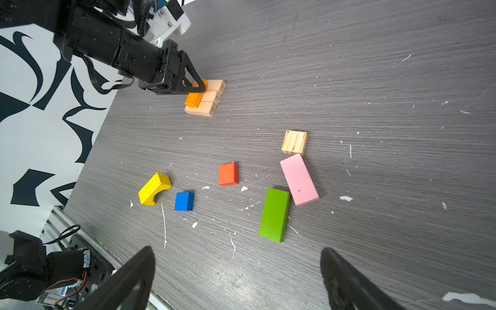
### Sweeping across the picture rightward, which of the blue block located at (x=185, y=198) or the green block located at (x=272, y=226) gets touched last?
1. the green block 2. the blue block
1. the green block

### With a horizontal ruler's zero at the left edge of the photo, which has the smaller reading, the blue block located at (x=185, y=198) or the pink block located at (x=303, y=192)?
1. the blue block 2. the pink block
1. the blue block

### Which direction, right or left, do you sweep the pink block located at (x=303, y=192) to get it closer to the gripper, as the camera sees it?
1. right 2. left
2. left

